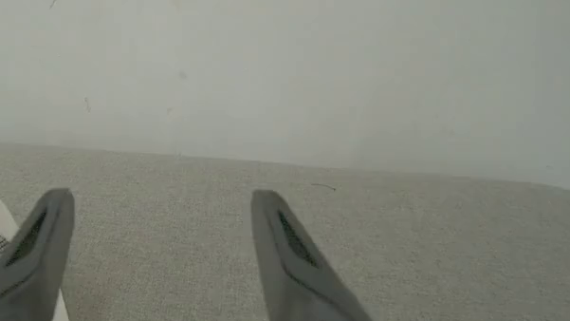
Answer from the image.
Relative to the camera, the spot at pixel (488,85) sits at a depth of 58.0 cm.
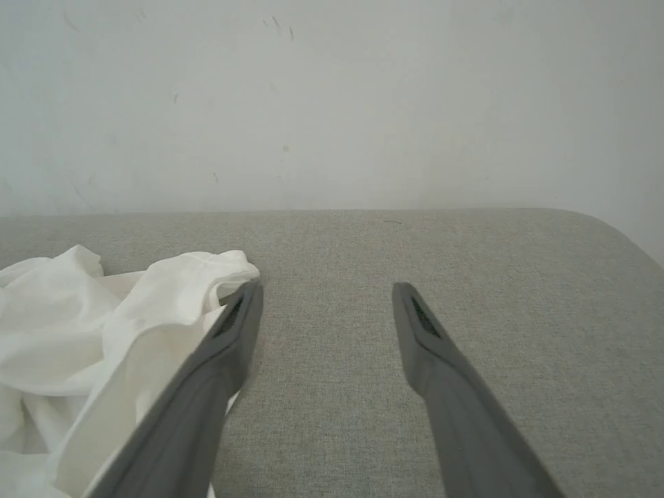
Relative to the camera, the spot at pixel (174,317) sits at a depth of 24.8 cm.
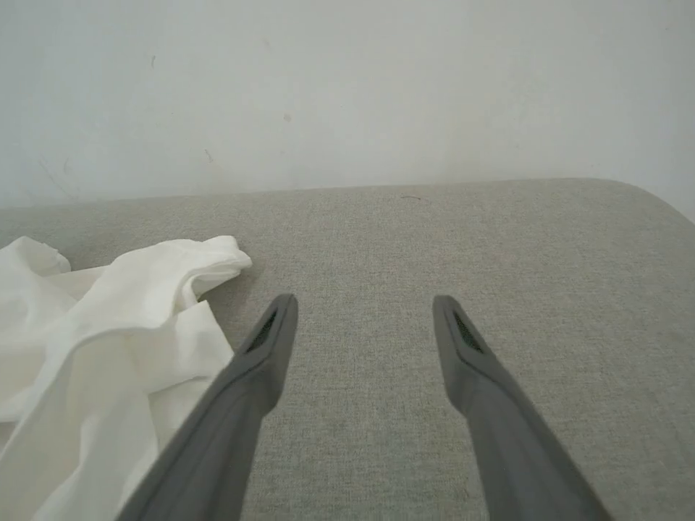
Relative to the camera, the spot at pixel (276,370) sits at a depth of 8.6 cm.
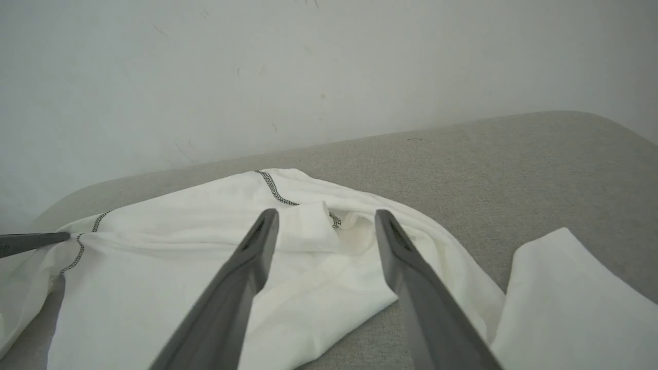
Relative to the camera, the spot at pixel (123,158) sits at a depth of 67.5 cm.
